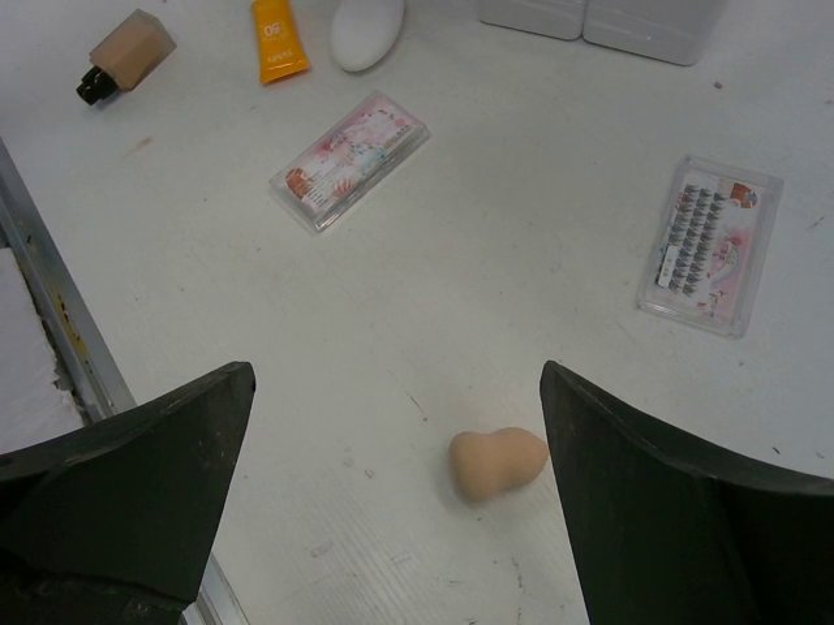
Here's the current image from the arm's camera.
fingertips to the orange tube under 80cm?
1) Yes
2) No
1) Yes
